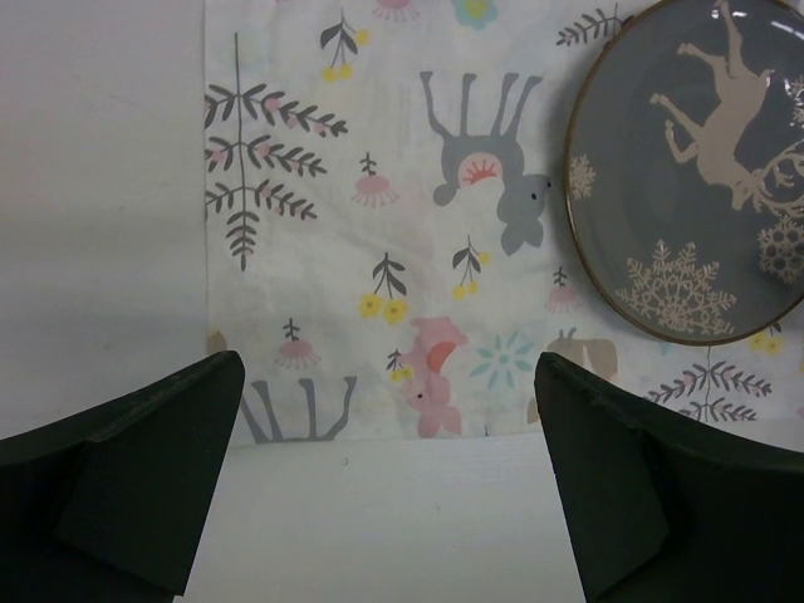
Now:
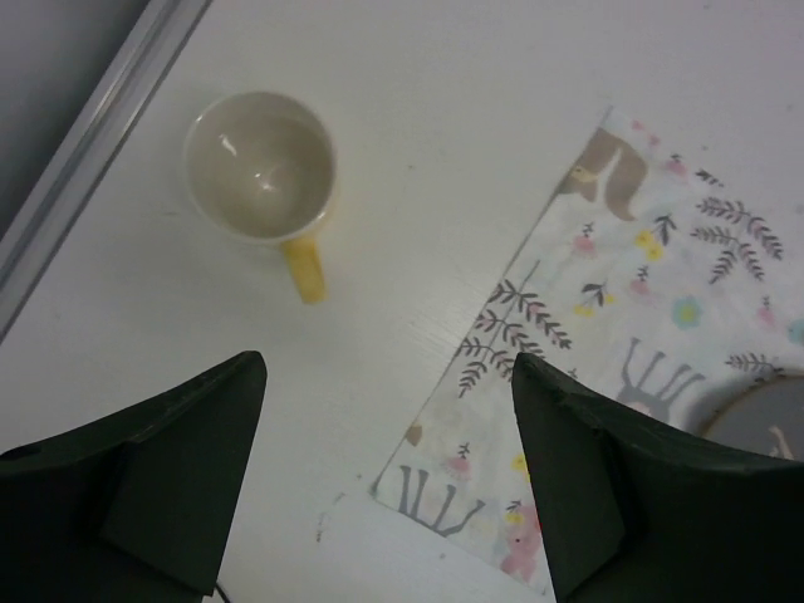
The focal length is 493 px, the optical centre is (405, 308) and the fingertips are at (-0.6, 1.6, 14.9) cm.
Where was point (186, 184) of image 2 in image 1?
out of view
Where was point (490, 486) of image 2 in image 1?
[350, 354]
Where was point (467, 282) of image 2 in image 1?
[163, 116]
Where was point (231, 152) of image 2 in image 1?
out of view
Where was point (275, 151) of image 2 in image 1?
out of view
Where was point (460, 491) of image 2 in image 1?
[318, 380]
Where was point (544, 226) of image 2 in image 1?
out of view
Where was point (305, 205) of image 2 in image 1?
out of view
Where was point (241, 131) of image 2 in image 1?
out of view
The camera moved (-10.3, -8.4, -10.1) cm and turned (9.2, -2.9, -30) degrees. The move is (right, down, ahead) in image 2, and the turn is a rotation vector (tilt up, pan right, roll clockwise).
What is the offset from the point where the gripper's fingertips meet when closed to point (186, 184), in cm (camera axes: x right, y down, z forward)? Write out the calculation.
Same point in image 1: out of view, so can't triangulate
Depth ≈ 25.0 cm
Right of the camera = (x − centre x) × depth / focal length = (186 − 405) × 25.0 / 493 = -11.1 cm
Down from the camera = (y − centre y) × depth / focal length = (184 − 308) × 25.0 / 493 = -6.3 cm
Offset = (right, down, depth) − fingertips = (-11.1, -6.3, 25.0) − (-0.6, 1.6, 14.9) = (-10.5, -7.9, 10.1) cm
Between the fingers? no
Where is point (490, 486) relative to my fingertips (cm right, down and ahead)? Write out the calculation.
Same point in image 1: (350, 354)
Lens distortion: small
Corrected for the turn = (350, 354) rotated by (-9.2, 2.9, 30) degrees = (337, 403)
Parallax in x = 337 − 490 = -153 px
Pixels from centre = 337 − 405 = -68 px
Depth = (focal length × move right − pixels from centre × move ahead) / parallax = (493 × (-10.3) − (-68) × (-10.1)) / (-153) = (-5077.9 − 686.8) / (-153) = -5764.7 / (-153) = 37.7 cm
Right of the camera ≈ 6.5 cm
Down from the camera ≈ 13.8 cm
Offset = (right, down, depth) − fingertips = (6.5, 13.8, 37.7) − (-0.6, 1.6, 14.9) = (7.1, 12.2, 22.8) cm
Between the fingers? no
